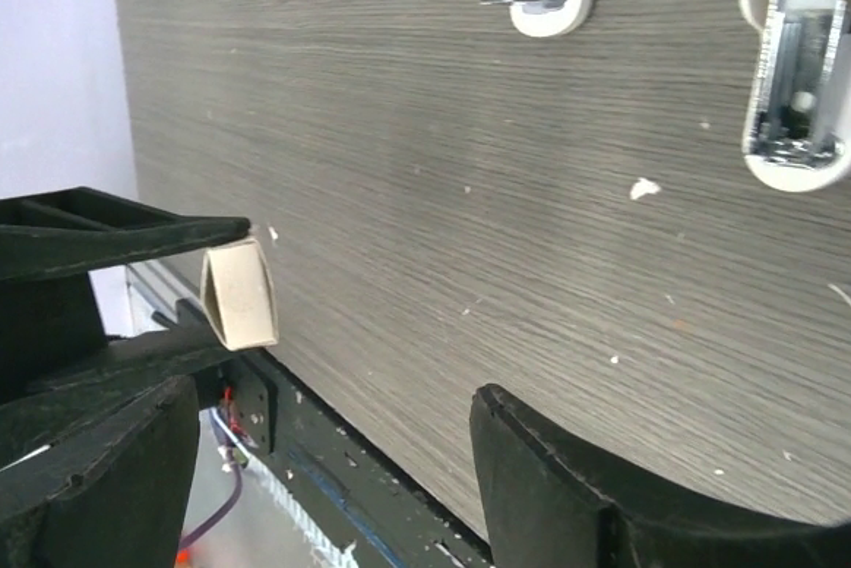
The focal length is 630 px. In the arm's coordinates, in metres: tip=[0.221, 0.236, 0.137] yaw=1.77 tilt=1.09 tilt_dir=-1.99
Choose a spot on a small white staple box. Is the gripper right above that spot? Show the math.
Small white staple box: at (236, 290)
Spot straight below the gripper: (649, 299)
Gap right in the image ≈ -0.046 m
Gap up in the image ≈ 0.013 m
Image right, in the arm's axes = (cos(yaw), sin(yaw)) = (cos(1.77), sin(1.77)) = (-0.198, 0.980)
Image up, in the arm's axes = (-sin(yaw), cos(yaw)) = (-0.980, -0.198)
Move = gap right × image right + gap up × image up = -0.046 × (-0.198, 0.980) + 0.013 × (-0.980, -0.198) = (-0.004, -0.048) m
Goal = tip + move = (0.221, 0.236) + (-0.004, -0.048) = (0.217, 0.188) m
Distance to move = √((-0.004)² + (-0.048)²) = 0.048 m
Lined up (within 0.02 m)? 0.048 ≥ 0.02, so no
